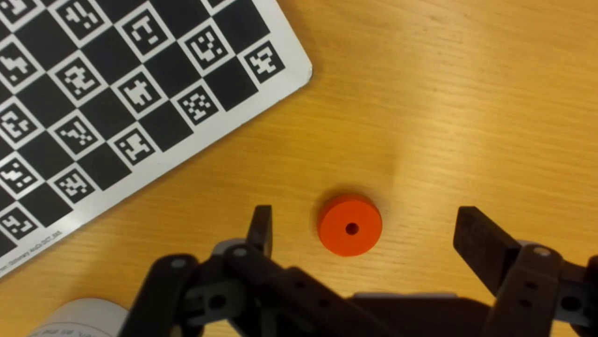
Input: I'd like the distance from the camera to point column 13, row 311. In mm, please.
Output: I'd estimate 211 millimetres.
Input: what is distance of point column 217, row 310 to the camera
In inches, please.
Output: I'd say 4.5 inches.
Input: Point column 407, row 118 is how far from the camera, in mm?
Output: It's 189 millimetres away.
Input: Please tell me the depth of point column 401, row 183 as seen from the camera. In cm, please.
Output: 20.1 centimetres or so.
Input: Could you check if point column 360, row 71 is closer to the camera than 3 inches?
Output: No.
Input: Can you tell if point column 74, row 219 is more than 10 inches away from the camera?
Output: No.
